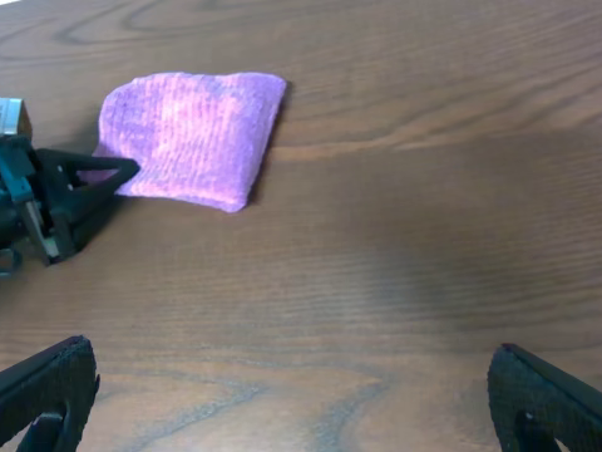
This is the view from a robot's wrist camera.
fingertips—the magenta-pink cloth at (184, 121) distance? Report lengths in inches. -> 12.1 inches
